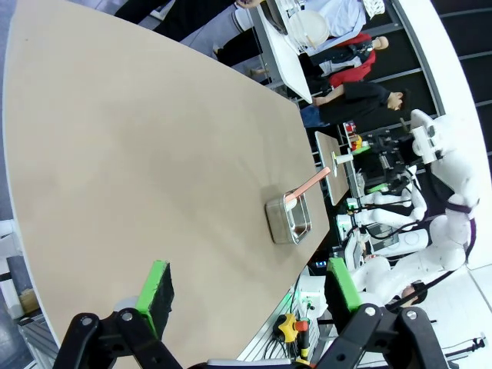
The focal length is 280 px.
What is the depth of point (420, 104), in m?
4.00
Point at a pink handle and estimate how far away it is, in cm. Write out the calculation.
Pixel: (325, 171)
Edge pixels: (285, 202), (329, 168)
Size in pixels = √((329 - 285)² + (202 - 168)²) = 56 px
Actual size ≈ 13.5 cm
Depth = focal length × actual size / size in pixels = 280 × 13.5 / 56 = 67.5 cm
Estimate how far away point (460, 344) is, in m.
2.25
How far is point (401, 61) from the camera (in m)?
4.05
